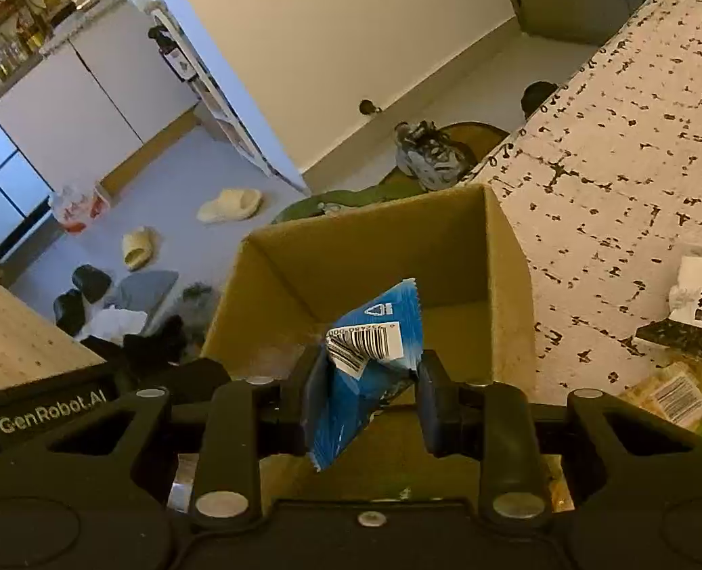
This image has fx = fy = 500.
range to pixel (391, 474) (metres): 0.27
pixel (32, 78) distance from lens (metres): 1.80
pixel (571, 8) observed depth (metres): 1.25
range to pixel (691, 28) (metres): 0.37
